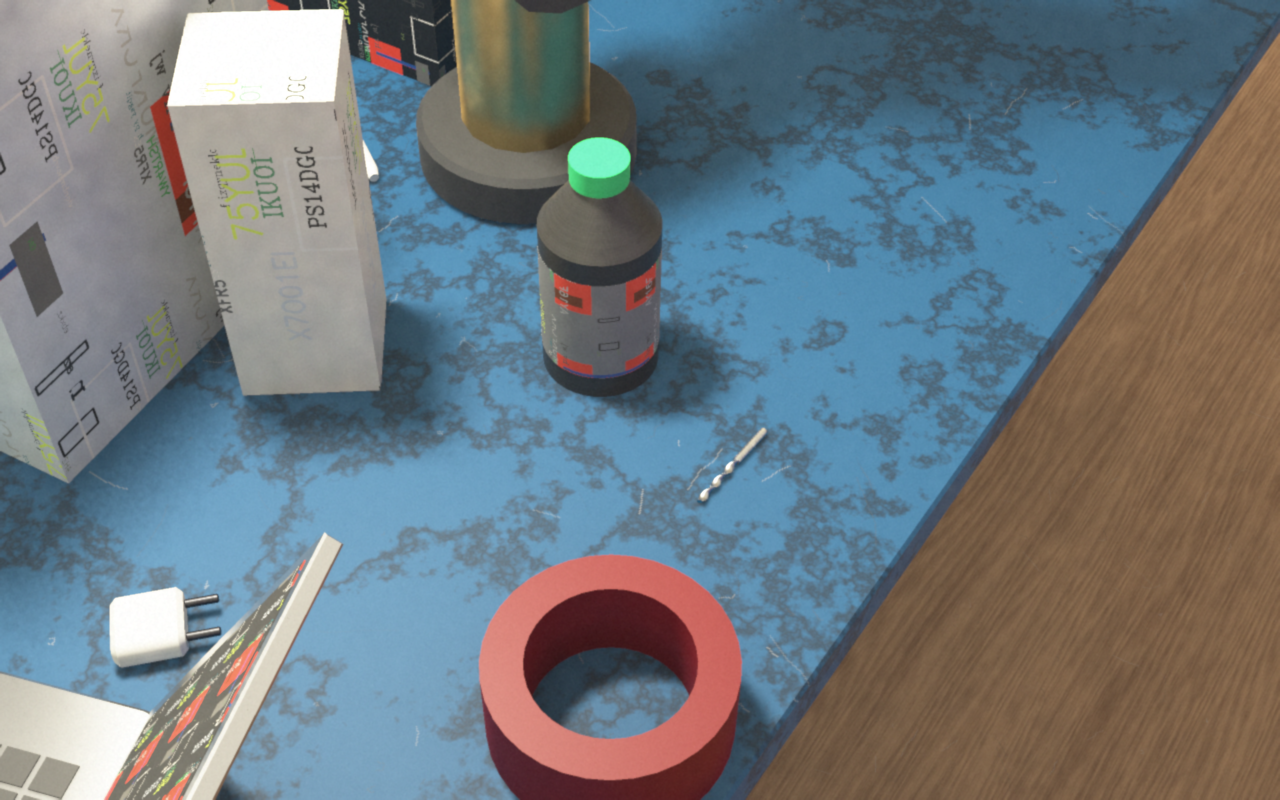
Is the box at (282, 197) less than 40cm from the camera? Write 1 for yes and 0 for no. 0
Looking at this photo, what's the depth of the spot at (1107, 464) in cm? 168.7cm.
I want to know how far the bottle at (600, 275) is from the spot at (275, 199). I need it in cm. 16.0cm.
Could you estimate how far the bottle at (600, 275) is from the camera in cm? 78.7cm.
Less than 100cm from the camera: is that where the charger at (154, 626) is? Write 1 for yes and 0 for no. 1
The box at (282, 197) to the spot at (164, 723), how far in cm? 25.2cm.
